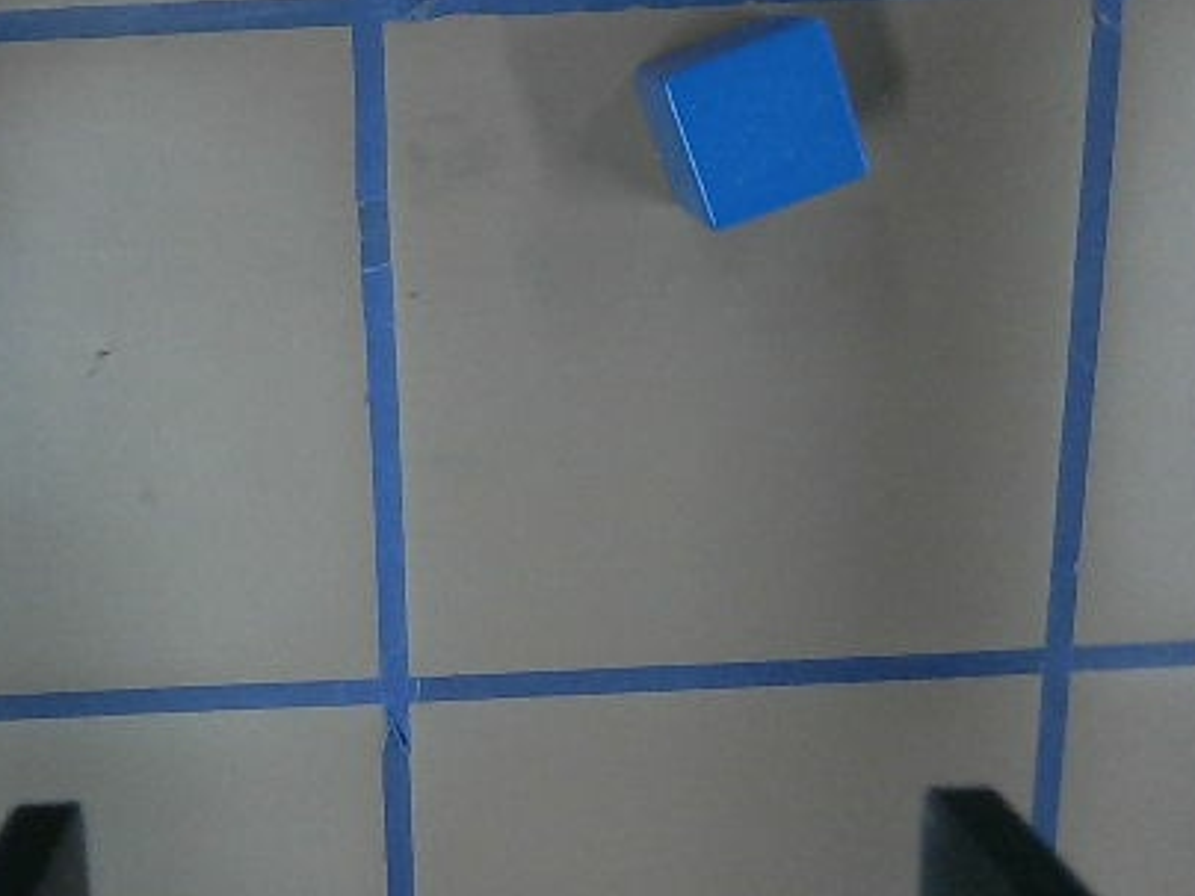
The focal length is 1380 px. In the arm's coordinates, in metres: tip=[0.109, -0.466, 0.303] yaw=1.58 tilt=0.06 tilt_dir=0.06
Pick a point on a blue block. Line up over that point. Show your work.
Blue block: pixel (752, 110)
Going straight down, the gripper lands at: (427, 348)
Gap right in the picture ≈ 0.093 m
Gap up in the picture ≈ 0.078 m
Picture right, in the arm's axes = (cos(yaw), sin(yaw)) = (cos(1.58), sin(1.58)) = (-0.009, 1.000)
Picture up, in the arm's axes = (-sin(yaw), cos(yaw)) = (-1.000, -0.009)
Move = gap right * picture right + gap up * picture up = 0.093 * (-0.009, 1.000) + 0.078 * (-1.000, -0.009) = (-0.079, 0.092) m
Goal = tip + move = (0.109, -0.466) + (-0.079, 0.092) = (0.030, -0.374) m
Distance to move = sqrt((-0.079)^2 + 0.092^2) = 0.121 m
Lined up before the move (within 0.02 m)? 0.121 >= 0.02, so no
